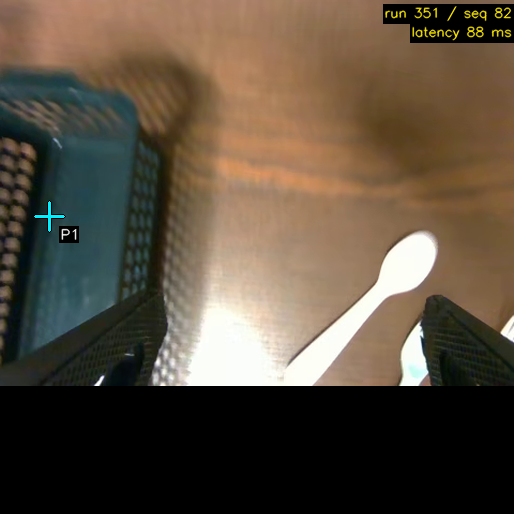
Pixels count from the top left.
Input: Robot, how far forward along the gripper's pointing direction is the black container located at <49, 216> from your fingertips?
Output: 7.0 inches
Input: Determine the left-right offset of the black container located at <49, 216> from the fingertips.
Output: Left by 7.9 inches
